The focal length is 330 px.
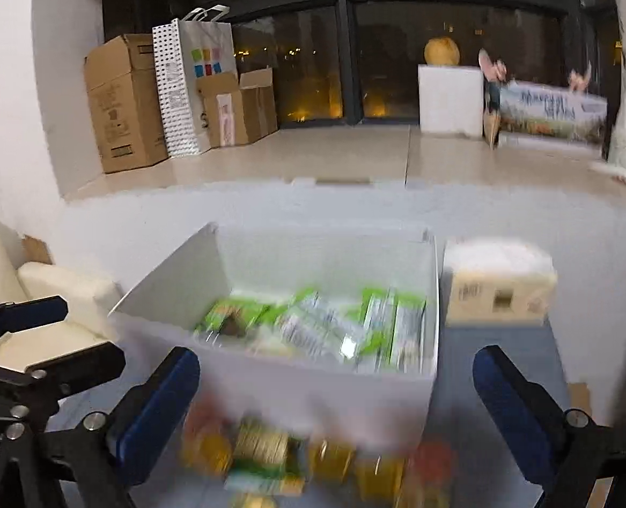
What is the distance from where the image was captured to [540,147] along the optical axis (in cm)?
61.5

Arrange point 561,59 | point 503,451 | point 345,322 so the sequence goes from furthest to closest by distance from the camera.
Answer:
point 561,59 > point 345,322 > point 503,451

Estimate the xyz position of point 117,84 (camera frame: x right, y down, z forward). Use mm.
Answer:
(-550, -465, 708)

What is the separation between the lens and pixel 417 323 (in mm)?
342

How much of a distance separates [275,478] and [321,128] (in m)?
0.927

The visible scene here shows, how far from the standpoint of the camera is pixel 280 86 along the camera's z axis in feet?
3.239

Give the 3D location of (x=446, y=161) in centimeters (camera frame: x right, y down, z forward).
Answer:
(24.2, -17.0, 55.1)

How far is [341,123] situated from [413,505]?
998mm

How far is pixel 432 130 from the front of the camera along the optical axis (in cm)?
75.1

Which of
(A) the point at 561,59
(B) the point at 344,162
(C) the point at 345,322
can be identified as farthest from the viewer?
(A) the point at 561,59

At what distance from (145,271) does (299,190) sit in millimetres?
480

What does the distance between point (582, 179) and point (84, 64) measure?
1307 mm

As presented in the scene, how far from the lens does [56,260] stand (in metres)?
0.910

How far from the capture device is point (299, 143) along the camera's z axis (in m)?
0.799

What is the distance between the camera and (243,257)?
444mm

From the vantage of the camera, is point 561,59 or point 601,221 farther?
point 561,59

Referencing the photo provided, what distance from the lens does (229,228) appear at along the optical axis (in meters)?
0.430

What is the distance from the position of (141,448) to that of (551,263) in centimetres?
39.8

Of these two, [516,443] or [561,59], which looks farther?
[561,59]

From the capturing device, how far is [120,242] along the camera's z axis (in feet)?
2.387

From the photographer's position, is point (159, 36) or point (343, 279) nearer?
point (343, 279)

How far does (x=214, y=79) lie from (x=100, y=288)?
2.115 feet

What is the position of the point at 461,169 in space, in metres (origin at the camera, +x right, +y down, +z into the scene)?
(0.248, -0.143, 0.503)
